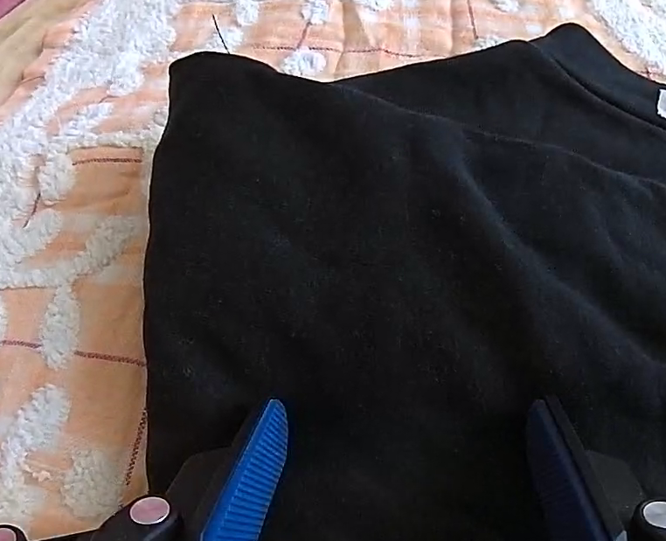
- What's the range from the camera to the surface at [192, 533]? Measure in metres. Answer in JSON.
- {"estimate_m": 0.073}
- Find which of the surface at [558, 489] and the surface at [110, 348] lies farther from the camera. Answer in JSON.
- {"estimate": "surface at [110, 348]"}
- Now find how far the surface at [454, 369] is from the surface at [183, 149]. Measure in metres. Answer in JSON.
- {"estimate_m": 0.090}
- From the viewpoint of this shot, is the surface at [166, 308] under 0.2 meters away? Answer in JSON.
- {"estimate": true}
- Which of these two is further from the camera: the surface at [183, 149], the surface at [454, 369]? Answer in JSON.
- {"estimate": "surface at [183, 149]"}
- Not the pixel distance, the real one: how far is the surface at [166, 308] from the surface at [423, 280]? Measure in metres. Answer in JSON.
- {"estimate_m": 0.061}
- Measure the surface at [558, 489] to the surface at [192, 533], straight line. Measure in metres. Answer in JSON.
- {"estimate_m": 0.062}
